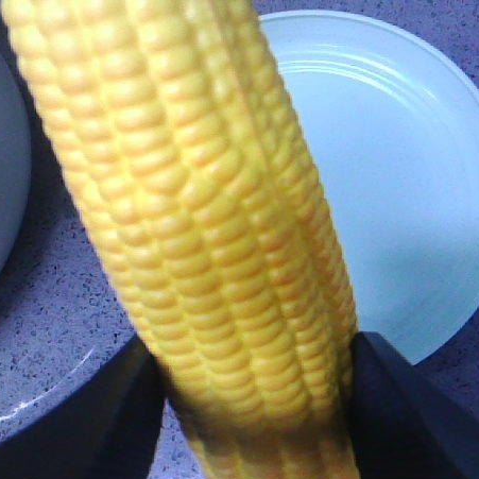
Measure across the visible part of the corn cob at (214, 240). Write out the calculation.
Real span ≈ 4.4 cm
Endpoints: (111, 282), (323, 197)
Apparent span = √((323 - 111)² + (282 - 197)²) = 228 px
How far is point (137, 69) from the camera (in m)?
0.081
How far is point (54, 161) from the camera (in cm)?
31.3
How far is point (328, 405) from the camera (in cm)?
10.7
